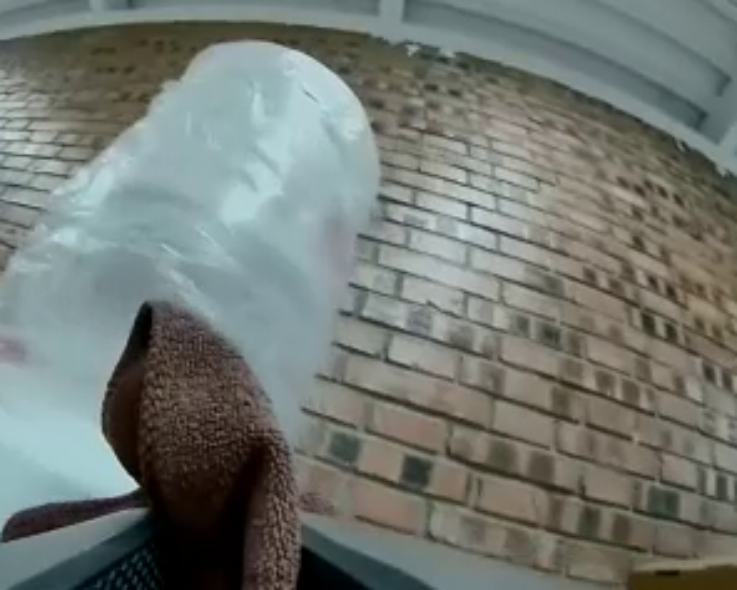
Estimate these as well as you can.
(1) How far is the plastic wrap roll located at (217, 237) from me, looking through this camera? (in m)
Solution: 0.21 metres.
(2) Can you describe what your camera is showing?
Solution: A brown, fuzzy cloth is in front of a large, whitish cylindrical item wrapped in clear plastic, with a brick wall behind them.
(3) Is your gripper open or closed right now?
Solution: I can't tell, because my gripper's fingers can't be clearly made out in this view.
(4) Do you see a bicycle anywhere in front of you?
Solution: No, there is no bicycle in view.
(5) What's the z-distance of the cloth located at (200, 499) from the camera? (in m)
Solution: 0.07 metres.
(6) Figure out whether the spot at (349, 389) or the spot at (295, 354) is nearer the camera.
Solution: The spot at (295, 354).
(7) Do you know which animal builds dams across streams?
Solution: The beaver
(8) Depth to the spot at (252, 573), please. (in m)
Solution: 0.06 metres.
